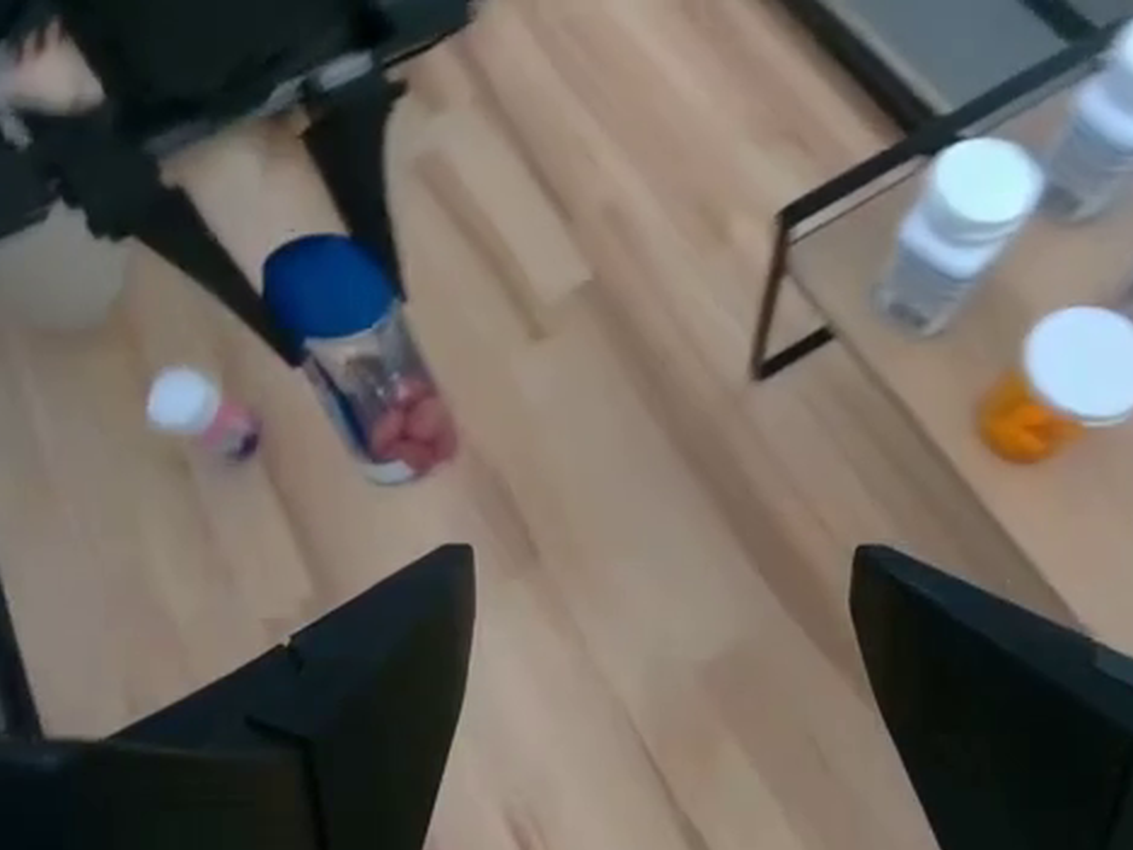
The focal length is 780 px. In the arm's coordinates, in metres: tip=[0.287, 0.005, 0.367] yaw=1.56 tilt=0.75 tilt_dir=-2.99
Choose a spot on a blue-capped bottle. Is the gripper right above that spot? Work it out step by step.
Blue-capped bottle: pixel (332, 300)
Going straight down, the gripper lands at: (710, 709)
Offset right in the picture ≈ -0.115 m
Offset up in the picture ≈ 0.116 m
Picture right, in the arm's axes = (cos(yaw), sin(yaw)) = (cos(1.56), sin(1.56)) = (0.011, 1.000)
Picture up, in the arm's axes = (-sin(yaw), cos(yaw)) = (-1.000, 0.011)
Move = offset right × picture right + offset up × picture up = -0.115 × (0.011, 1.000) + 0.116 × (-1.000, 0.011) = (-0.117, -0.114) m
New position = tip + move = (0.287, 0.005) + (-0.117, -0.114) = (0.170, -0.109) m
Distance to move = √((-0.117)² + (-0.114)²) = 0.163 m
Lined up (within 0.02 m)? 0.163 ≥ 0.02, so no
